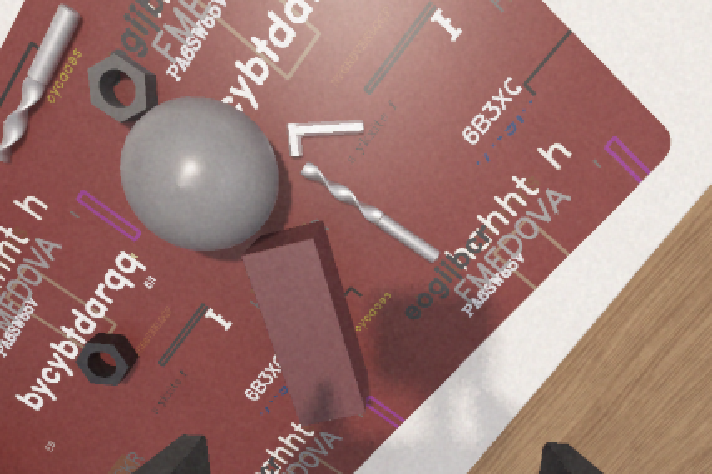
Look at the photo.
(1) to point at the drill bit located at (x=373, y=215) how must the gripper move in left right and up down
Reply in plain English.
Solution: For a straight-on approach to the drill bit located at (x=373, y=215), shift the end effector 0.3 cm left and 1.3 cm up.
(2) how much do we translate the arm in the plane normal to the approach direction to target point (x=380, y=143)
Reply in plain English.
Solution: For a straight-on approach to point (x=380, y=143), shift the end effector 0.0 cm right and 4.8 cm up.
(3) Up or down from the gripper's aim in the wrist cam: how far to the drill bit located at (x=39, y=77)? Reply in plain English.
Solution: Seen from the wrist camera, the drill bit located at (x=39, y=77) sits off the gripper axis vertically, at 7.8 cm up.
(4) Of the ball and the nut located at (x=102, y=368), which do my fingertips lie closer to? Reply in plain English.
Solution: The jaws are nearer to one of the ball and the nut located at (x=102, y=368), namely the ball.
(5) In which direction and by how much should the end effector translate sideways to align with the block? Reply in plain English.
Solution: Seen from the wrist camera, the block is offset from the fingertips by 3.4 cm left.
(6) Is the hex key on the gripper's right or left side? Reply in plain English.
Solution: In this image, the hex key sits on the gripper's left.
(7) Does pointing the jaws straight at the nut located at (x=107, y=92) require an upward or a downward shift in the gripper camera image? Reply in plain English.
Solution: In the wrist camera image, pointing straight at the nut located at (x=107, y=92) requires the gripper to move up.
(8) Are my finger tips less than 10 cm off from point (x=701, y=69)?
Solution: Nope
